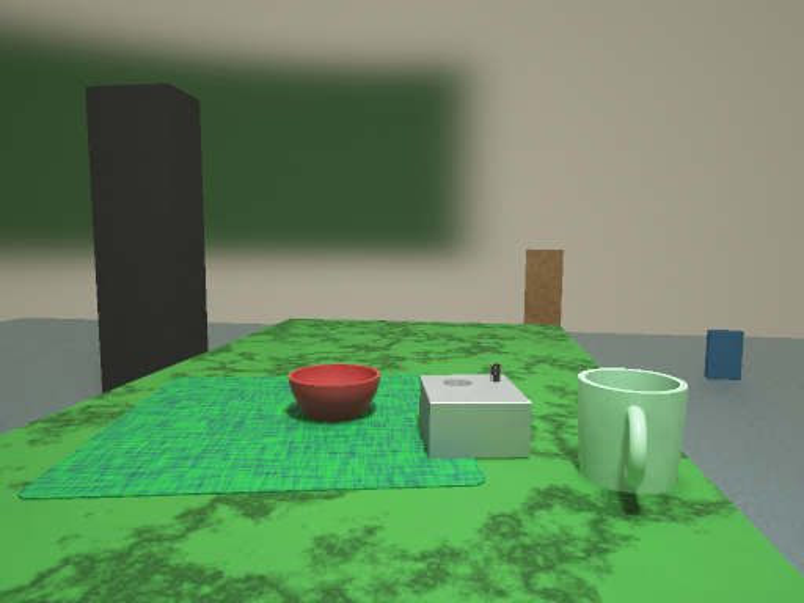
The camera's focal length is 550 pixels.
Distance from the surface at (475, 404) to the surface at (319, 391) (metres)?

0.14 m

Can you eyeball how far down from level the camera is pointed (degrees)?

6°

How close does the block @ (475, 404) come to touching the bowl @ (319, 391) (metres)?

0.04 m

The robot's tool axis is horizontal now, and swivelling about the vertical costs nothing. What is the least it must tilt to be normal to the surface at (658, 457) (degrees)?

4°

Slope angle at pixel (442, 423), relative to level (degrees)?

90°

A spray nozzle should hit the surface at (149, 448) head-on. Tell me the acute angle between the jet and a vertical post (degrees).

0°

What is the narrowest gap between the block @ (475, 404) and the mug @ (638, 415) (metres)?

0.03 m

